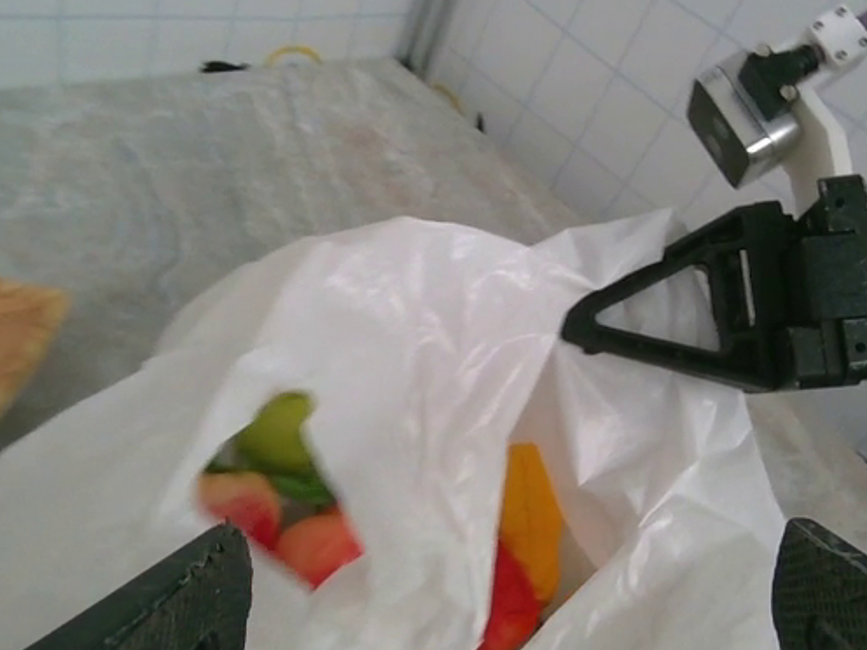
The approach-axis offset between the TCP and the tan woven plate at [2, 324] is 218 mm.
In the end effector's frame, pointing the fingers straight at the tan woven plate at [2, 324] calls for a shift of 243 mm left and 77 mm down.
